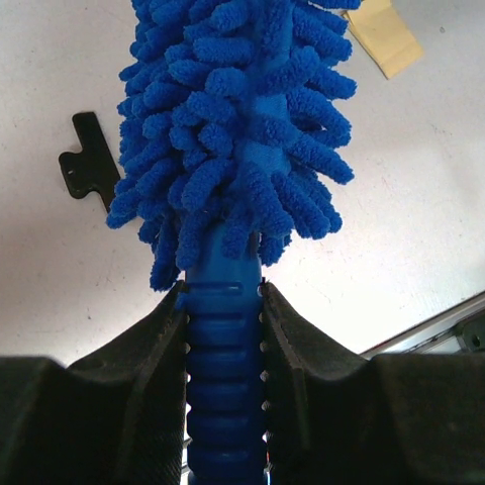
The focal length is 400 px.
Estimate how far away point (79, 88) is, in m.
0.348
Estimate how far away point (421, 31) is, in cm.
39.6
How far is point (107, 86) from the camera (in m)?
0.351
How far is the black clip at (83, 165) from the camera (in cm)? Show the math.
True size ≈ 4.3 cm
Opposite edges: (63, 174), (111, 155)
Size in the image = √((111 − 63)² + (174 − 155)²) = 52 px
Distance = focal length × true size / size in the image = 400 × 4.3 / 52 = 33.1 cm
